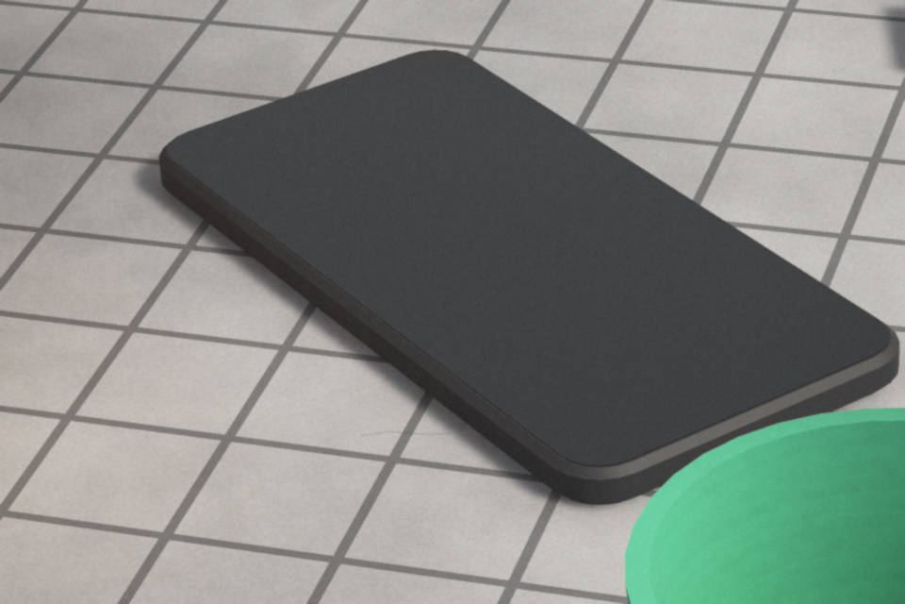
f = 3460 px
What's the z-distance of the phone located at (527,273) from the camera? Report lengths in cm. ~67.6 cm.
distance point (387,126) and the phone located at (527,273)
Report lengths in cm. ~6.9 cm.
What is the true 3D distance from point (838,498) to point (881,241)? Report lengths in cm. ~25.8 cm.
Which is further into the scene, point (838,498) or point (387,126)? Point (387,126).
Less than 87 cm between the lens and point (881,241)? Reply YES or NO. YES.
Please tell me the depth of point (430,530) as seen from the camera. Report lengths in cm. ~61.8 cm.
